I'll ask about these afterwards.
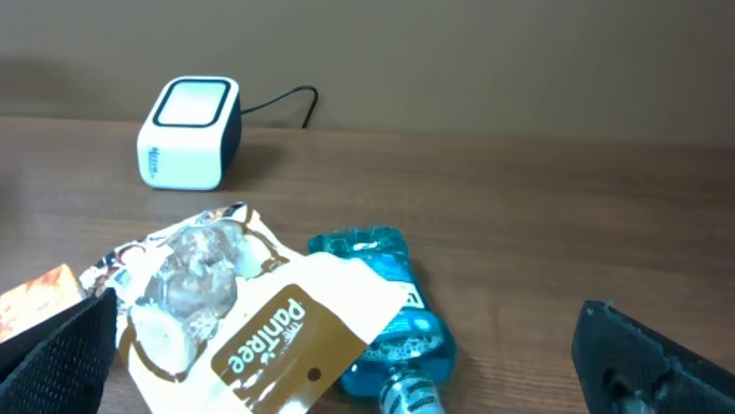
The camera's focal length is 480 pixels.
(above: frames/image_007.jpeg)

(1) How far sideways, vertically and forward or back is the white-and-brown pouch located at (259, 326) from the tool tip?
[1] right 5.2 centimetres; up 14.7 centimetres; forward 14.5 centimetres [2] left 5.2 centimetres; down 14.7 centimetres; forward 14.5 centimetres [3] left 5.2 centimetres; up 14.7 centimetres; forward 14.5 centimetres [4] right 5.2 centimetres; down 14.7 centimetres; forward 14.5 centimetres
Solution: [2] left 5.2 centimetres; down 14.7 centimetres; forward 14.5 centimetres
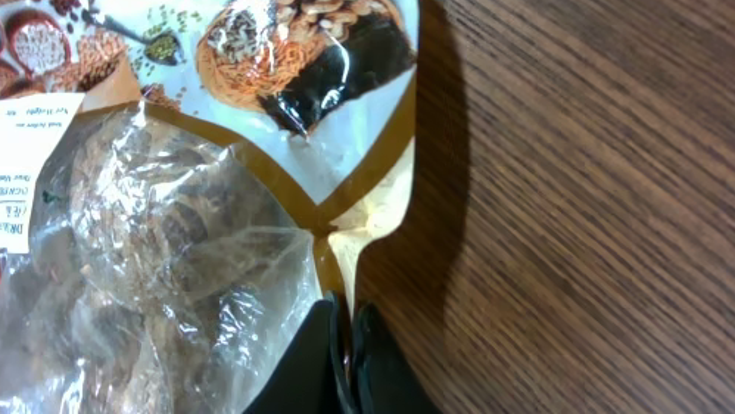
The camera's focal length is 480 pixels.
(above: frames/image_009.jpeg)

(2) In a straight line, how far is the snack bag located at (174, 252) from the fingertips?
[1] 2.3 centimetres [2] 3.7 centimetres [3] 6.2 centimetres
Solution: [2] 3.7 centimetres
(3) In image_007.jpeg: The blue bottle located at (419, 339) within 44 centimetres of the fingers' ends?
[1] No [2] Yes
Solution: [2] Yes
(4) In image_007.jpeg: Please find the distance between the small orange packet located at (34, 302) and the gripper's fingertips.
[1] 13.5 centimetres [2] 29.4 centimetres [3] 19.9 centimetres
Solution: [2] 29.4 centimetres
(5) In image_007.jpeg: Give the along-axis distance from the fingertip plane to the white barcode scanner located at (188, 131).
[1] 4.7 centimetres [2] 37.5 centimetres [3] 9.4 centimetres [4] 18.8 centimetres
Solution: [2] 37.5 centimetres
